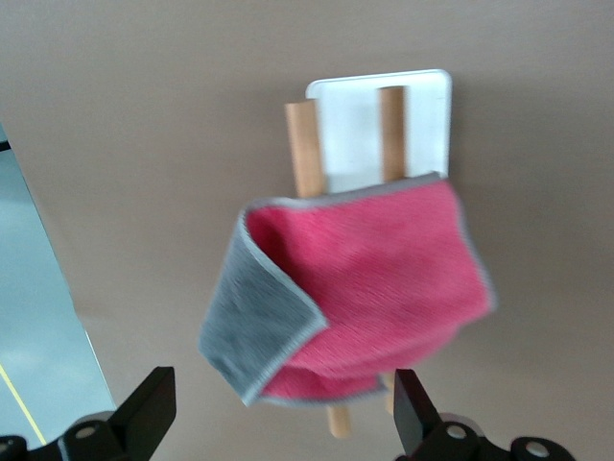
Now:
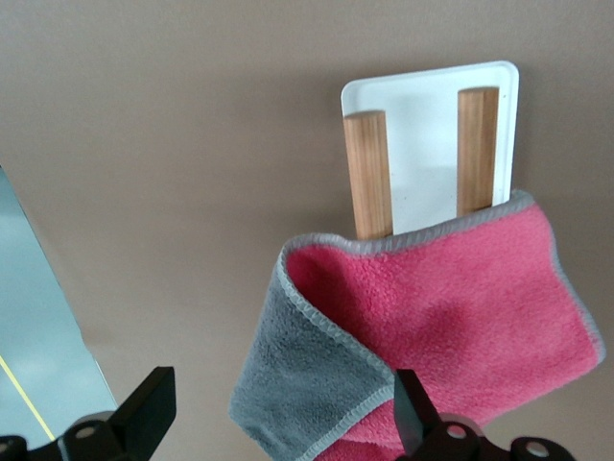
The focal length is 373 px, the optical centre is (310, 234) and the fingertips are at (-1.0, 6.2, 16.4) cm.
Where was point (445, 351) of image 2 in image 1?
[364, 288]
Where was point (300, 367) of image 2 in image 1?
[252, 302]
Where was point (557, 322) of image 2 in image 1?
[457, 273]
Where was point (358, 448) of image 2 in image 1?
[299, 372]
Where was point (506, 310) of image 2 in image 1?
[415, 261]
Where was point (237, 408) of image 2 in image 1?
[204, 341]
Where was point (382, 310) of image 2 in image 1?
[315, 253]
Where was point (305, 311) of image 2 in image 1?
[256, 255]
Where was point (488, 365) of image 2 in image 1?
[399, 303]
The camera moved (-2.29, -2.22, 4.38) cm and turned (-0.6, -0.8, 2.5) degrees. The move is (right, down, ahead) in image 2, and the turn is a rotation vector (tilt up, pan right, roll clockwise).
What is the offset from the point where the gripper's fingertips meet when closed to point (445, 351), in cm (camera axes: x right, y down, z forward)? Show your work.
Match in image 1: (364, 288)
Lens distortion: small
Without the rotation = (364, 288) rotated by (0.6, 0.8, -2.5) degrees = (371, 282)
Shift in x = 371 − 445 = -74 px
Pixels from centre = 371 − 310 = 61 px
Depth = (focal length × move right − pixels from centre × move ahead) / shift = (373 × (-2.29) − 61 × 4.38) / (-74) = (-854.17 − 267.18) / (-74) = -1121.35 / (-74) = 15.2 cm
Right of the camera = (x − centre x) × depth / focal length = (445 − 310) × 15.2 / 373 = 5.5 cm
Down from the camera = (y − centre y) × depth / focal length = (351 − 234) × 15.2 / 373 = 4.8 cm
Offset = (right, down, depth) − fingertips = (5.5, 4.8, 15.2) − (-1.0, 6.2, 16.4) = (6.5, -1.4, -1.2) cm
Between the fingers? no
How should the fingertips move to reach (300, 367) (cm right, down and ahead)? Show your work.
Match in image 1: (252, 302)
Lens distortion: small
Without the rotation = (252, 302) rotated by (0.6, 0.8, -2.5) degrees = (260, 300)
Shift in y = 300 − 367 = -67 px
Pixels from centre = 300 − 234 = 66 px
Depth = (focal length × move down − pixels from centre × move ahead) / shift = (373 × (-2.22) − 66 × 4.38) / (-67) = (-828.06 − 289.08) / (-67) = -1117.14 / (-67) = 16.7 cm
Right of the camera = (x − centre x) × depth / focal length = (300 − 310) × 16.7 / 373 = -0.4 cm
Down from the camera = (y − centre y) × depth / focal length = (367 − 234) × 16.7 / 373 = 6.0 cm
Offset = (right, down, depth) − fingertips = (-0.4, 6.0, 16.7) − (-1.0, 6.2, 16.4) = (0.6, -0.2, 0.3) cm
Between the fingers? yes
